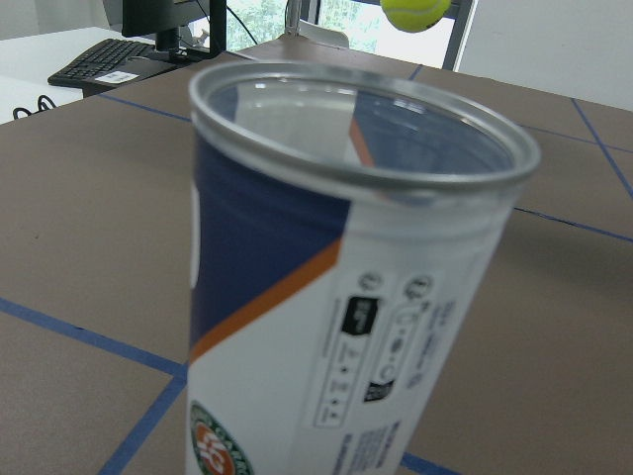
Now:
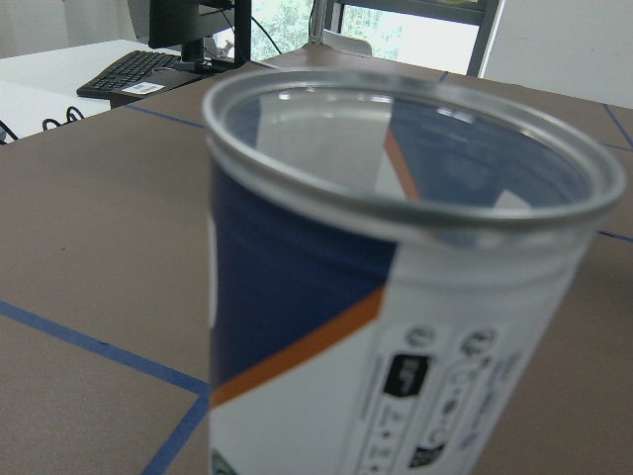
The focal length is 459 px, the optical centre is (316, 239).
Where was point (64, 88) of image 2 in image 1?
[35, 76]
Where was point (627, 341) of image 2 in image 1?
[582, 323]
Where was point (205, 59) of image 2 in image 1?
[180, 49]
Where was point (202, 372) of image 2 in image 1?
[177, 354]
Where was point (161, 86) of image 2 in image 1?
[135, 75]
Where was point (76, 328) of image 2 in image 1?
[51, 313]
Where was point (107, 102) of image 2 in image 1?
[79, 91]
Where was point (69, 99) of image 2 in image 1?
[40, 87]
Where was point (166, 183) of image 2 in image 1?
[141, 172]
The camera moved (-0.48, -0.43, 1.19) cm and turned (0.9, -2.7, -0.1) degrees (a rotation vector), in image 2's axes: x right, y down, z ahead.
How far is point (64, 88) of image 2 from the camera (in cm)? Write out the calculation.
Match in image 1: (35, 76)
Lens distortion: small
Corrected for the turn = (35, 76) rotated by (-0.9, 2.7, 0.1) degrees = (66, 88)
Disparity in x = 66 - 64 = 2 px, too small to triangulate
Depth by eye ≈ 104.5 cm
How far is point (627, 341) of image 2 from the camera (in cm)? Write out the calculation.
Match in image 1: (582, 323)
Lens distortion: small
Corrected for the turn = (582, 323) rotated by (-0.9, 2.7, 0.1) degrees = (612, 334)
Disparity in x = 612 - 627 = -15 px
Pixels from centre = 612 - 316 = 296 px
Depth = (focal length × move right - pixels from centre × move ahead) / disparity = (459 × (-0.48) - 296 × 1.19) / (-15) = (-220.32 - 352.24) / (-15) = -572.56 / (-15) = 38.2 cm
